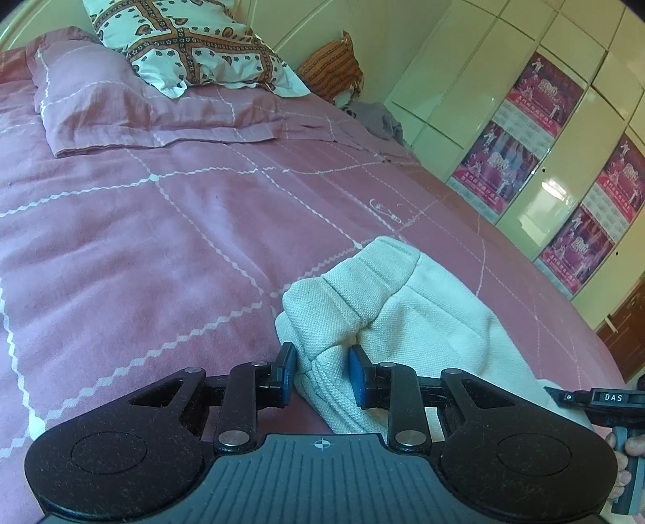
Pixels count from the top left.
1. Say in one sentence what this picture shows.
A black gripper reaches toward a folded pale garment on a bed with a mauve, white-patterned cover.
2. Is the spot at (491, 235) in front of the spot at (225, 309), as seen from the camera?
No
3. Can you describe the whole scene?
A black gripper is at the bottom of the view, with a folded pale cloth on a mauve bedspread in front of it. Patterned cushions rest at the far end of the bed, and calendar-like posters hang on the pale wall at the right. Part of a hand and a second black device show at the right edge.
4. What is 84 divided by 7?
12
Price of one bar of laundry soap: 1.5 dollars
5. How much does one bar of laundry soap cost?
1.5 dollars
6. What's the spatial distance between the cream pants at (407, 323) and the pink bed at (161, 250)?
About 15.5cm, straight-line.
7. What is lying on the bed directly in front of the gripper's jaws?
It is a folded piece of white or cream fabric that looks like a garment with a wide band.
